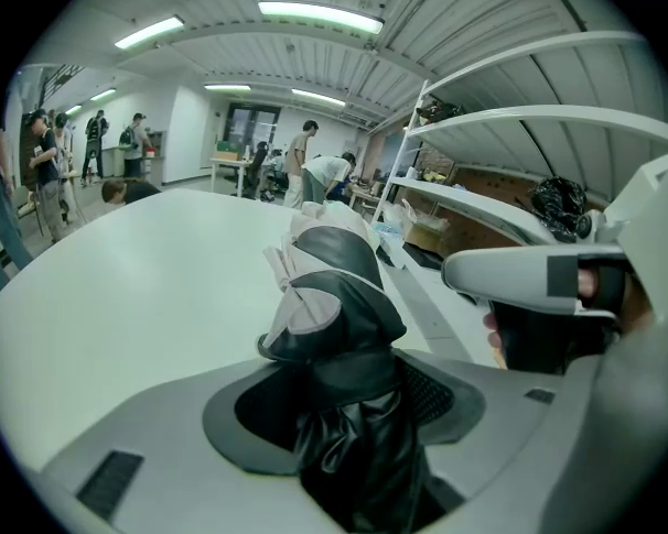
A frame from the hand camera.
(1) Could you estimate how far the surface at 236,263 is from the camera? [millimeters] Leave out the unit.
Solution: 198
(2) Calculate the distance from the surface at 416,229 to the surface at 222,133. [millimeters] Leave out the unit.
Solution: 5888
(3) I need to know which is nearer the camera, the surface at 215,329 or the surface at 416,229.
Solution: surface at 215,329
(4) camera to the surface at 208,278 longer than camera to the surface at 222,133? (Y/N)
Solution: N
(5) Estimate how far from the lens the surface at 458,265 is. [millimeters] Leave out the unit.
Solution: 83
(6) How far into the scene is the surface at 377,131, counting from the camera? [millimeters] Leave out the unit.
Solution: 3577
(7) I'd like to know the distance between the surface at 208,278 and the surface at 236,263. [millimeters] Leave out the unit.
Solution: 42
